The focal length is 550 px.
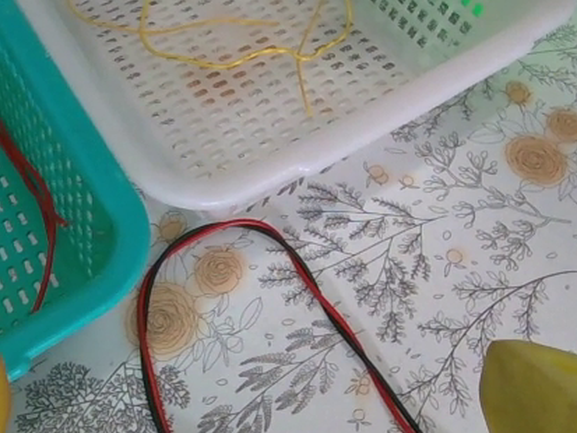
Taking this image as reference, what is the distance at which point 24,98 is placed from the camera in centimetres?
25.6

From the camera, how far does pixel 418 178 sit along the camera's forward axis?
0.355 meters

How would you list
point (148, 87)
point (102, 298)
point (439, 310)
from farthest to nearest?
1. point (148, 87)
2. point (439, 310)
3. point (102, 298)

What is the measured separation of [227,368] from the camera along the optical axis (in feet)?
0.948

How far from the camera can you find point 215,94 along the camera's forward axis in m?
0.361

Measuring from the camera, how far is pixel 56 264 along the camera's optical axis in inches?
11.74

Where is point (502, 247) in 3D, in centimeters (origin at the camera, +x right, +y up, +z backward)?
(12.6, -1.8, -33.9)

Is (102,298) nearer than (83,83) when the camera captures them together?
Yes

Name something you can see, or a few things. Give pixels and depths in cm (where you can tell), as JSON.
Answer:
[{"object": "worktop", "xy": [566, 243], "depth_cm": 34.5}, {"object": "red-black cable", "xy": [224, 226]}]

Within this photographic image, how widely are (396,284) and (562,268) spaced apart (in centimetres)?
10.0

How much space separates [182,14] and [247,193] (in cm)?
23.2

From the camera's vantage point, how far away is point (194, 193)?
0.214 meters

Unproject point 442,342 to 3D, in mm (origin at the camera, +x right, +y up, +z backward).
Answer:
(82, -68, -308)

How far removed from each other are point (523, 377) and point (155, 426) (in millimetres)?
225

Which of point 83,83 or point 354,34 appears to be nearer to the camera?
point 83,83

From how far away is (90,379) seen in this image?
278mm

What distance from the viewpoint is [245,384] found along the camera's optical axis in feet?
0.940

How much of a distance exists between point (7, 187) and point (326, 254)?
197 mm
